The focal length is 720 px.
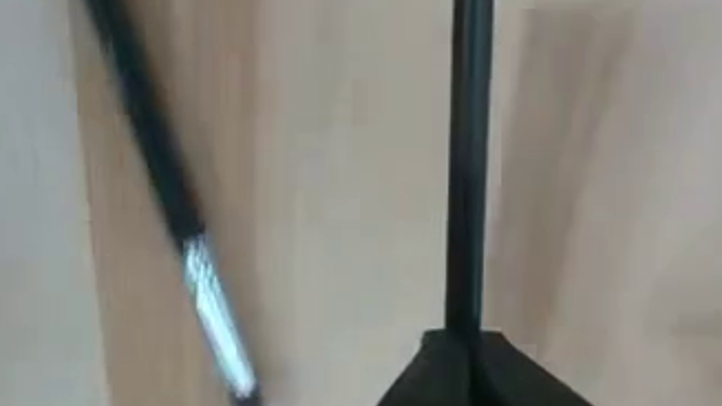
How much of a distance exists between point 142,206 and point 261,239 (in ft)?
0.084

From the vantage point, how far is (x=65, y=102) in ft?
0.469

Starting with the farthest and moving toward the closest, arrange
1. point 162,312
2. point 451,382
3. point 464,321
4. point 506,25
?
point 162,312
point 506,25
point 464,321
point 451,382

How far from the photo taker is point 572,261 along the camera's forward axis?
6.55 inches

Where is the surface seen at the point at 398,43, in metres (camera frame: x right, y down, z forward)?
(0.008, -0.031, 0.143)

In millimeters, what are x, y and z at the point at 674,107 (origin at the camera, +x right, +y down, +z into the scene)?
(68, -21, 152)

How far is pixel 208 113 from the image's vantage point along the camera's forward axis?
0.478ft

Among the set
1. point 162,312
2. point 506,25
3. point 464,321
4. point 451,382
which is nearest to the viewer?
point 451,382

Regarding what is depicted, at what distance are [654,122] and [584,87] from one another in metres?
0.019

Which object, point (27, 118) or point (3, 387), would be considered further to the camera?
point (3, 387)

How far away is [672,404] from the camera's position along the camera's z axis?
0.188 metres

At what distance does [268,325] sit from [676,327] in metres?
0.102

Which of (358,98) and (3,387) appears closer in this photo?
(358,98)

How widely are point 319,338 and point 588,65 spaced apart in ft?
0.283

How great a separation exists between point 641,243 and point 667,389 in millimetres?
47

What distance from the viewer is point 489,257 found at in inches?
6.45

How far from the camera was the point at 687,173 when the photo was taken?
159 millimetres

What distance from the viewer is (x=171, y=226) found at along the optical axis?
15.3 cm

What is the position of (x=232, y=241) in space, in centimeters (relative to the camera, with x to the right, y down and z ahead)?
(-2.8, 0.9, 15.8)

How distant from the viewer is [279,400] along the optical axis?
0.581 ft

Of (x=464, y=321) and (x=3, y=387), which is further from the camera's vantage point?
(x=3, y=387)

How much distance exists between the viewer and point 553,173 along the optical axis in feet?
0.514

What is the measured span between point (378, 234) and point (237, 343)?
0.138 feet
